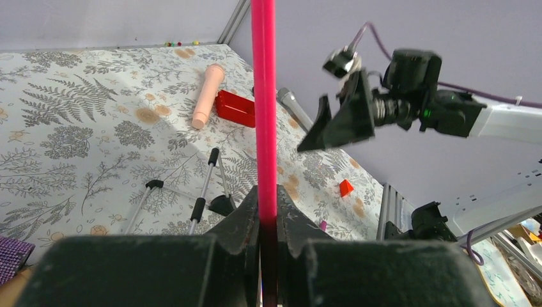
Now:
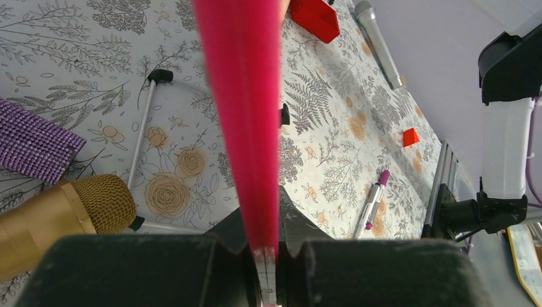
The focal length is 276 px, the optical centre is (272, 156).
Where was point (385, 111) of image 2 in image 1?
[318, 170]
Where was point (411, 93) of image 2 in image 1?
[344, 150]
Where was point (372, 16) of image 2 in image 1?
[292, 97]
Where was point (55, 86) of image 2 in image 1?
[12, 211]
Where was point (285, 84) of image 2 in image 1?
[215, 169]
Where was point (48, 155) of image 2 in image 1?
[1, 263]
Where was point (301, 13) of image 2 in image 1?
[226, 110]
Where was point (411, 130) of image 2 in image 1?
[345, 181]
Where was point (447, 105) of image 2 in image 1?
[377, 153]
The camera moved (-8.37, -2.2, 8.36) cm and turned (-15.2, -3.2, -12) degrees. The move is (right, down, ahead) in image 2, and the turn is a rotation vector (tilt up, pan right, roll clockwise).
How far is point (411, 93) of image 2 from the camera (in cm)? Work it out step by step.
In image 1: (344, 150)
Lens distortion: small
Corrected for the turn = (344, 150) rotated by (15.2, 3.2, 12) degrees = (371, 92)
Disparity in x = 371 - 411 = -40 px
Pixels from centre = 371 - 272 = 99 px
Depth = (focal length * move right - pixels from centre * move ahead) / disparity = (276 * (-8.37) - 99 * 8.36) / (-40) = (-2310.12 - 827.64) / (-40) = -3137.76 / (-40) = 78.4 cm
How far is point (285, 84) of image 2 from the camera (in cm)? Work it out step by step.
In image 1: (215, 169)
Lens distortion: small
Corrected for the turn = (215, 169) rotated by (15.2, 3.2, 12) degrees = (236, 85)
Disparity in x = 236 - 285 = -49 px
Pixels from centre = 236 - 272 = -36 px
Depth = (focal length * move right - pixels from centre * move ahead) / disparity = (276 * (-8.37) - (-36) * 8.36) / (-49) = (-2310.12 - (-300.96)) / (-49) = -2009.16 / (-49) = 41.0 cm
